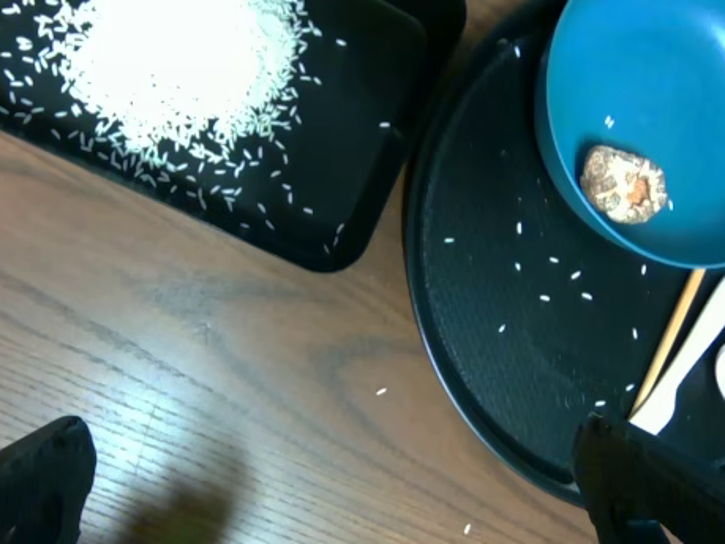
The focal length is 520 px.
1. If the camera turned toward the white spoon at (653, 416) and badly overshot, from which edge of the view would the white spoon at (653, 416) leave, left or right?
Options: left | right
left
2. Looking at a transparency of this image from its reverse side, is the round black tray at (537, 359) to the left or right?
Options: right | left
left
